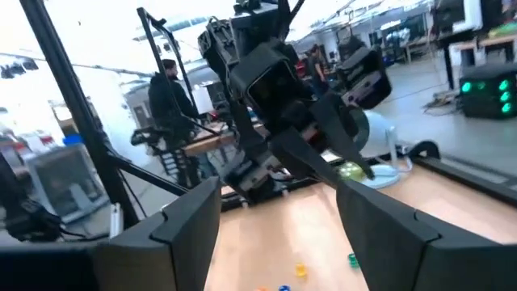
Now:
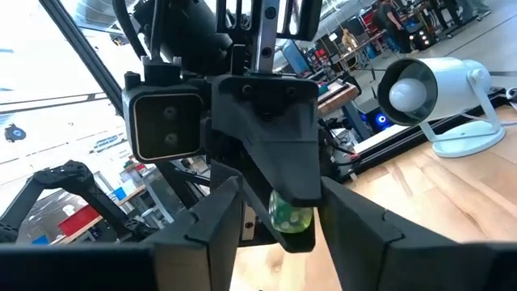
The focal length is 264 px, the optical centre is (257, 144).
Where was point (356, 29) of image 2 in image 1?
hidden
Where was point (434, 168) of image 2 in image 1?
hidden
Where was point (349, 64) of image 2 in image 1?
hidden
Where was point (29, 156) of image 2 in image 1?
out of view
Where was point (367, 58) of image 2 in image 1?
hidden
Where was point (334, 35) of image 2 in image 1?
hidden
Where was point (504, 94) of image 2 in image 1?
[401, 150]
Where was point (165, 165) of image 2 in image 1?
[96, 146]
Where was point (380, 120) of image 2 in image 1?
hidden
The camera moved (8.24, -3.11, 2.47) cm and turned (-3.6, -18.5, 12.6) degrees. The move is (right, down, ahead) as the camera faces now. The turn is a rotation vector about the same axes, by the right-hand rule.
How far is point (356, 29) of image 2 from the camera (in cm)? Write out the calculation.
Match in image 1: hidden, so can't triangulate
Estimated depth ≈ 452.1 cm
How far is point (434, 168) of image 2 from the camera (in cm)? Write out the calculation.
Match in image 1: hidden, so can't triangulate
Estimated depth ≈ 44.8 cm
